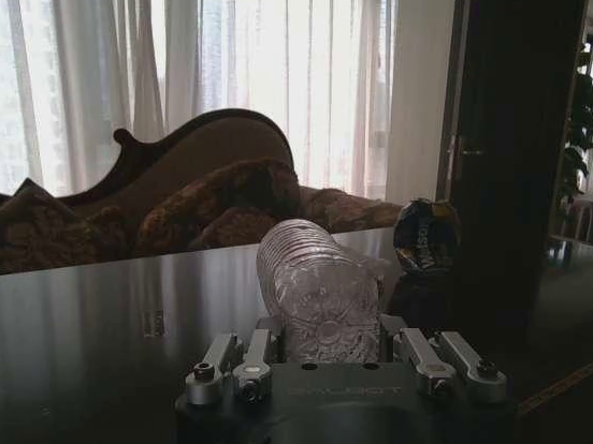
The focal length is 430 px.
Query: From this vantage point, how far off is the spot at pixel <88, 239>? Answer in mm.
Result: About 1350 mm.
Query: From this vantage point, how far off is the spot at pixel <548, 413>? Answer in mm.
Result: About 343 mm.
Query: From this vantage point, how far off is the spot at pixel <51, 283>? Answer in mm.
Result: About 472 mm.
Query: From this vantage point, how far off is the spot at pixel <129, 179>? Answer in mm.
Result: About 1729 mm.
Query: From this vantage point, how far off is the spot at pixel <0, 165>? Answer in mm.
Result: About 1991 mm.
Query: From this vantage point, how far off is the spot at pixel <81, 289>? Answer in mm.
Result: About 462 mm.
